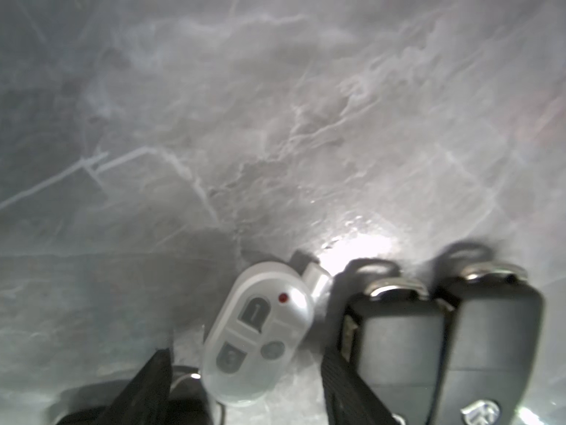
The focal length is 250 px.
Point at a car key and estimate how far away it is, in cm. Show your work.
Location: (496, 314)
Edge pixels: (444, 350), (534, 356)
Size in pixels = √((534 - 444)² + (356 - 350)²) = 90 px
Physical size ≈ 3.0 cm
Depth = focal length × physical size / size in pixels = 250 × 3.0 / 90 = 8.3 cm
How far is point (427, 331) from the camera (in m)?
0.083
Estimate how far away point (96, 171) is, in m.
0.083
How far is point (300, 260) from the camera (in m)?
0.092
